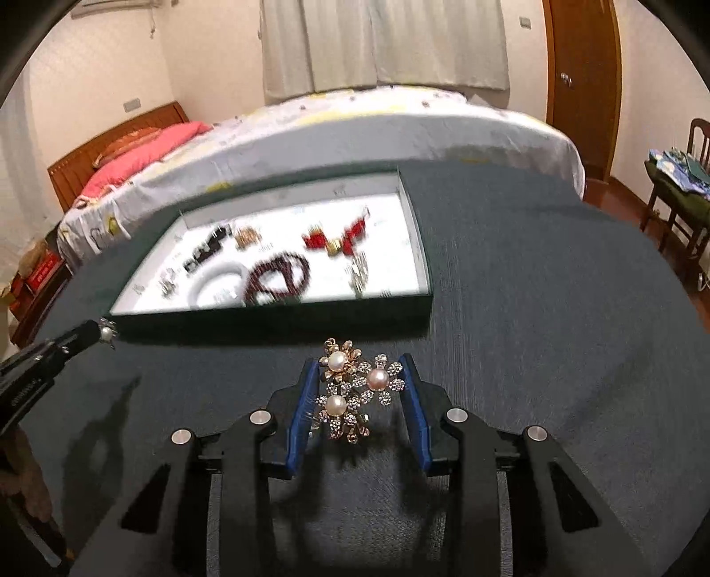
Where along the depth axis is the point at (383, 73), counting from the camera?
[A] 1.303 m
[B] 9.375 m
[C] 4.856 m
[D] 2.515 m
Answer:
[A] 1.303 m
Figure out whether the point at (291, 311) or the point at (559, 147) is nearer the camera.
[A] the point at (559, 147)
[B] the point at (291, 311)
Answer:
[B] the point at (291, 311)
what depth is the point at (262, 165) at
[A] 1.851 m
[B] 0.272 m
[C] 0.977 m
[D] 0.516 m
Answer:
[D] 0.516 m
